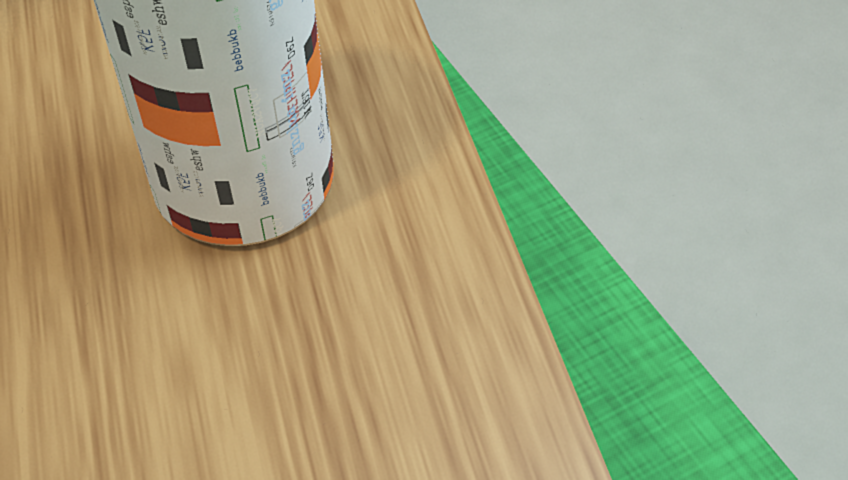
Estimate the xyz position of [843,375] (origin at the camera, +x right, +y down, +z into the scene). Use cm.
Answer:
(50.9, 16.4, 147.0)

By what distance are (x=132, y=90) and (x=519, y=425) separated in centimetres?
15.9

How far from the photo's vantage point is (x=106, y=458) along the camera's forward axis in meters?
0.375

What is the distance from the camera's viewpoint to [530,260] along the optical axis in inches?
25.73

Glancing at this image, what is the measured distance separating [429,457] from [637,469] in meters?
0.229

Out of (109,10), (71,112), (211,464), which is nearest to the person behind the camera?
(109,10)

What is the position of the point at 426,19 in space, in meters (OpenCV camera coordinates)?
(0.004, -0.344, 1.891)

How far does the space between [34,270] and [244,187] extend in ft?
0.278

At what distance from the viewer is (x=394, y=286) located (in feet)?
1.356

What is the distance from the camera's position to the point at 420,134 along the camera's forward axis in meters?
0.457

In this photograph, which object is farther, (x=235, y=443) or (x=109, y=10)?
(x=235, y=443)

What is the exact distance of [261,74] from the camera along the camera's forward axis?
365 mm

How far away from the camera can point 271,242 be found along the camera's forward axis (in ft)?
1.399

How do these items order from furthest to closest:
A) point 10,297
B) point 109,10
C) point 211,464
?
1. point 10,297
2. point 211,464
3. point 109,10

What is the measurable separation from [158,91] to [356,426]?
0.393 ft

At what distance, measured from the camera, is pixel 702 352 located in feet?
4.907

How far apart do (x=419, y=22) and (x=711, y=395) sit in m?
0.242

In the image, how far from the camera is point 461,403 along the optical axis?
38.4 centimetres

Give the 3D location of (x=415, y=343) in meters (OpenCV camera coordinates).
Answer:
(-0.003, 0.034, 0.398)

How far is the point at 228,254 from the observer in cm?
42.4

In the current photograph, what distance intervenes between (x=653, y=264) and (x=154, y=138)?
4.126ft

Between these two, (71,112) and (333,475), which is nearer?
(333,475)

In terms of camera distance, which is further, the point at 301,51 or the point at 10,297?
the point at 10,297
